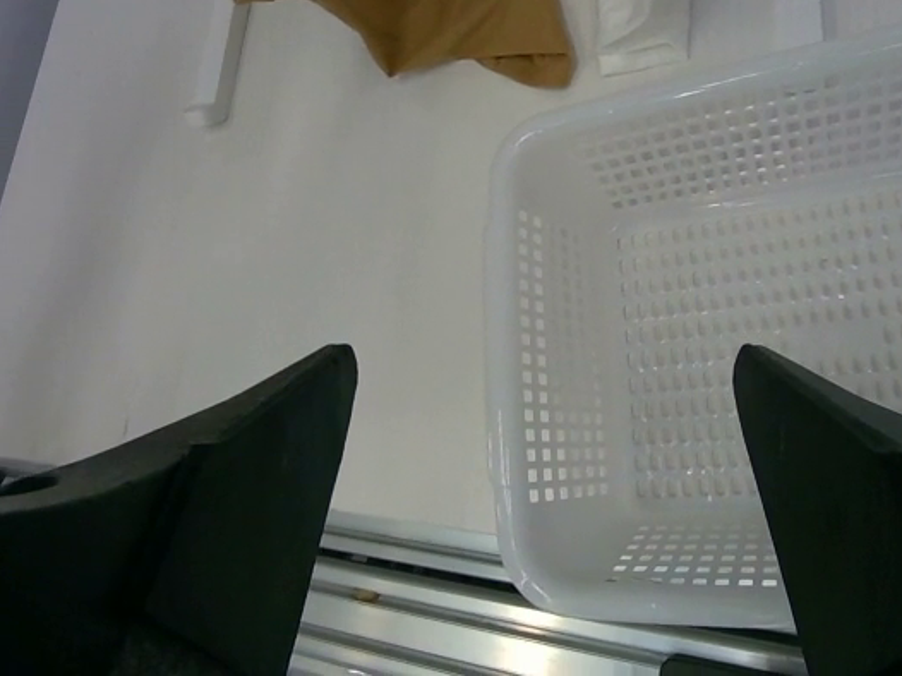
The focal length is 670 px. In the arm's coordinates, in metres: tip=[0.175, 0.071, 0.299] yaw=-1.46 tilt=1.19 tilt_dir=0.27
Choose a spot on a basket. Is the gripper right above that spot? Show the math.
Basket: at (865, 205)
Spot straight below the gripper: (729, 429)
Gap right in the picture ≈ 0.091 m
Gap up in the picture ≈ 0.129 m
Picture right, in the arm's axes = (cos(yaw), sin(yaw)) = (cos(-1.46), sin(-1.46)) = (0.111, -0.994)
Picture up, in the arm's axes = (-sin(yaw), cos(yaw)) = (0.994, 0.111)
Move = gap right * picture right + gap up * picture up = 0.091 * (0.111, -0.994) + 0.129 * (0.994, 0.111) = (0.138, -0.076) m
New position = tip + move = (0.175, 0.071) + (0.138, -0.076) = (0.313, -0.005) m
Length of the move = sqrt(0.138^2 + (-0.076)^2) = 0.158 m
Lined up (within 0.02 m)? 0.158 >= 0.02, so no
